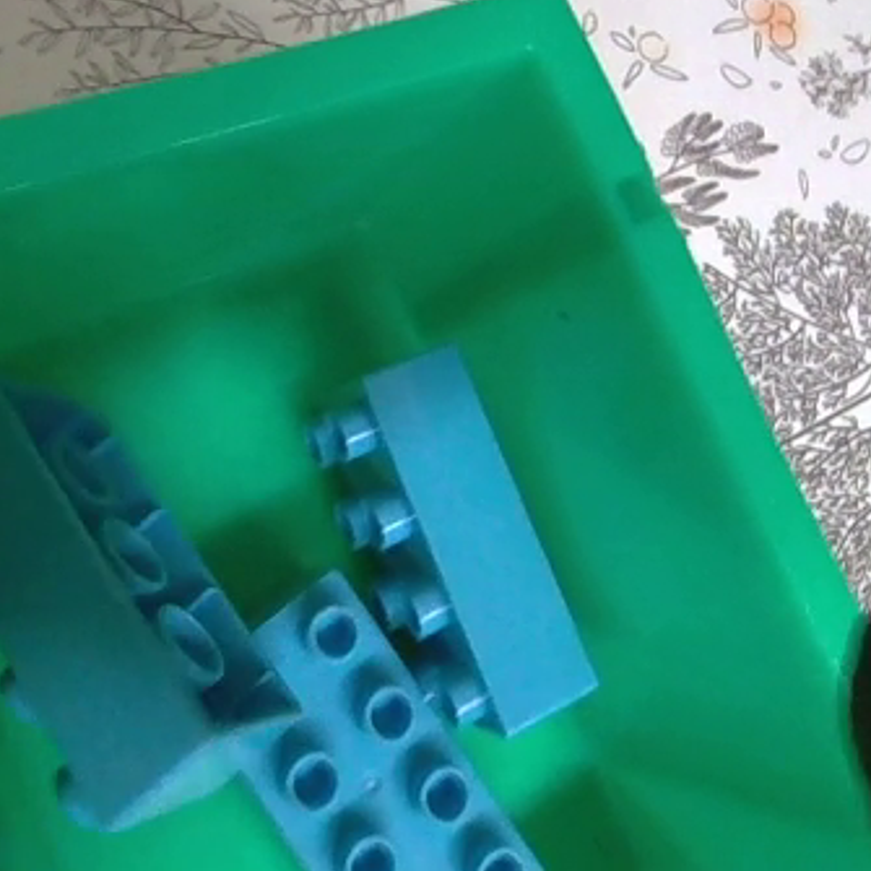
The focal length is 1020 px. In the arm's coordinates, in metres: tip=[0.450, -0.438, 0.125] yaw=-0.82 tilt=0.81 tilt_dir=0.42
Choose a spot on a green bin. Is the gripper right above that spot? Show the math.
Green bin: pixel (170, 214)
Where the gripper would land: (246, 647)
Offset right in the image ≈ -0.015 m
Offset up in the image ≈ 0.062 m
Image right, in the arm's axes = (cos(yaw), sin(yaw)) = (cos(-0.82), sin(-0.82)) = (0.682, -0.731)
Image up, in the arm's axes = (-sin(yaw), cos(yaw)) = (0.731, 0.682)
Move = offset right × image right + offset up × image up = -0.015 × (0.682, -0.731) + 0.062 × (0.731, 0.682) = (0.035, 0.053) m
Target = tip + move = (0.450, -0.438) + (0.035, 0.053) = (0.485, -0.385) m
Distance to move = √(0.035² + 0.053²) = 0.064 m
Lined up (within 0.02 m)? 0.064 ≥ 0.02, so no
